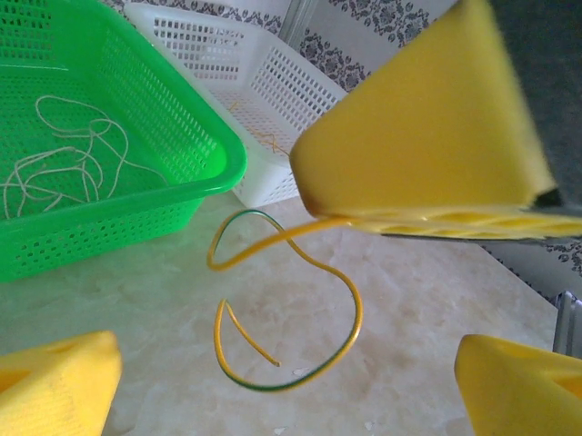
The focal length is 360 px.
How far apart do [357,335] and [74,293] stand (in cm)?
26.2

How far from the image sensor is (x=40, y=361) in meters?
0.074

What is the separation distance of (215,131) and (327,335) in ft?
0.755

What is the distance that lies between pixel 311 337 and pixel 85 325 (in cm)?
19.3

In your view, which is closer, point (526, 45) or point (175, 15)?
point (526, 45)

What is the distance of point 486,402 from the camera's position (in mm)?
82

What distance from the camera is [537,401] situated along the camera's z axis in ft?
0.216

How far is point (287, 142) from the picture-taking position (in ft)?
1.895

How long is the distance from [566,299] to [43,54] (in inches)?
33.90

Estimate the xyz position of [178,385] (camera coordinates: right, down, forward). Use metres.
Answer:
(-0.079, 0.123, 0.264)

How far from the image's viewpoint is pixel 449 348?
0.403 m

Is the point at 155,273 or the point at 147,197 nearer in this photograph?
the point at 147,197

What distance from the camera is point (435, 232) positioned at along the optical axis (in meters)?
0.079

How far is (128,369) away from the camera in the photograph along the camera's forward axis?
0.258 metres

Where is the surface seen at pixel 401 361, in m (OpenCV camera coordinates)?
(0.119, 0.144, 0.362)

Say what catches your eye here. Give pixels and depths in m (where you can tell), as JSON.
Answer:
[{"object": "yellow-green cable", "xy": [360, 313]}, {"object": "white cables", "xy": [70, 149]}, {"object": "table", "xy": [436, 300], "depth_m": 0.455}, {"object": "green basket", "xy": [227, 159], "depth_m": 0.334}]

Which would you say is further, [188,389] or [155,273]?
[155,273]

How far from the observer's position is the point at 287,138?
585 mm
